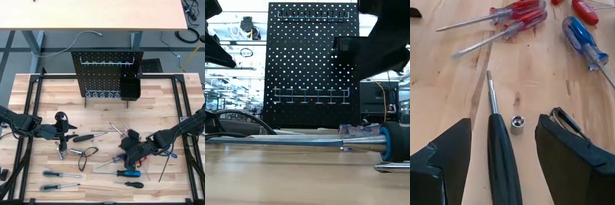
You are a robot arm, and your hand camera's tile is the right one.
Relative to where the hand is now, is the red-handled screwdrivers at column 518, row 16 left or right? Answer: right
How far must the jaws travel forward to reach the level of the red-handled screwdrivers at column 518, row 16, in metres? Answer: 0.295
